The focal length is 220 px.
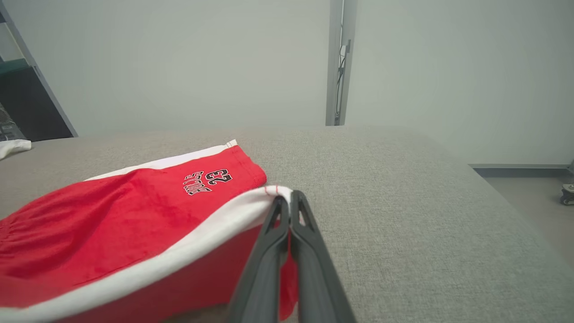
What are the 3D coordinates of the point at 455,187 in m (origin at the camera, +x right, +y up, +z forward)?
(0.223, -0.011, 0.289)

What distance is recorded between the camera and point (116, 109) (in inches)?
30.05

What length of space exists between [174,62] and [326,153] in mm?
602

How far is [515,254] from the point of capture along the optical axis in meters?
0.20

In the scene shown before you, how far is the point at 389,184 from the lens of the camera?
0.29 m

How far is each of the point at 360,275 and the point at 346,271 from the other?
13 millimetres

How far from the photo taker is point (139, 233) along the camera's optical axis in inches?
9.15

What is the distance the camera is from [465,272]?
0.19m

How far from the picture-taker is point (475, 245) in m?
0.21

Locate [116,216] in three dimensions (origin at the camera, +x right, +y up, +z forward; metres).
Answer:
(-0.195, -0.042, 0.251)

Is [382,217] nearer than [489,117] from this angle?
Yes

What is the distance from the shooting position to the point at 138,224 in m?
0.24

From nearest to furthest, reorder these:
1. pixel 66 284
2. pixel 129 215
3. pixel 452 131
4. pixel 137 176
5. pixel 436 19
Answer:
1. pixel 66 284
2. pixel 129 215
3. pixel 137 176
4. pixel 436 19
5. pixel 452 131

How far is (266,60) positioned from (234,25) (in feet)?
0.40

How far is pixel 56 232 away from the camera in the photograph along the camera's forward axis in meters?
0.21

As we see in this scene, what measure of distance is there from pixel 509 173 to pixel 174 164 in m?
1.18

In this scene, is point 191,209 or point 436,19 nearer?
point 191,209

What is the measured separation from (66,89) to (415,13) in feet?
3.66

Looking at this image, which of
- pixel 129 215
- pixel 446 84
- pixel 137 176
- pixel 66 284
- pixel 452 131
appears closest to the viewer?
pixel 66 284

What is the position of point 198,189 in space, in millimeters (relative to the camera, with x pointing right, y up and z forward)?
(-111, -13, 279)

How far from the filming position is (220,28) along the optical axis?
2.020 feet

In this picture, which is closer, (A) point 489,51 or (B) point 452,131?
(A) point 489,51
